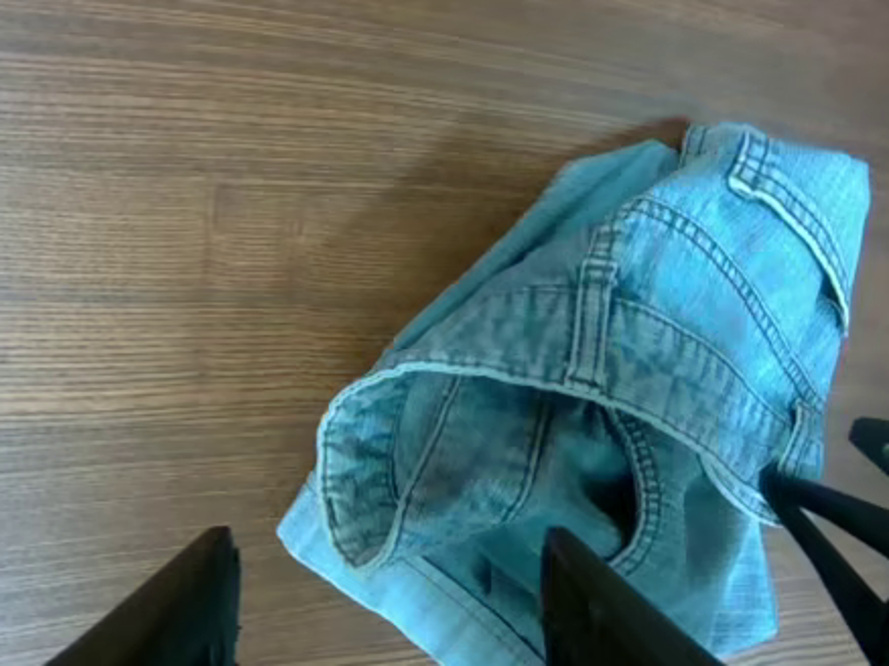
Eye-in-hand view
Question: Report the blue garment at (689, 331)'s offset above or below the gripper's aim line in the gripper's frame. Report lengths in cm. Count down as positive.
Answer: 3.7

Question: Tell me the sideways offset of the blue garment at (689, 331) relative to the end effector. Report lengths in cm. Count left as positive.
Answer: -10.9

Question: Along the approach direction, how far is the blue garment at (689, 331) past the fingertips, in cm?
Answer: 14.7

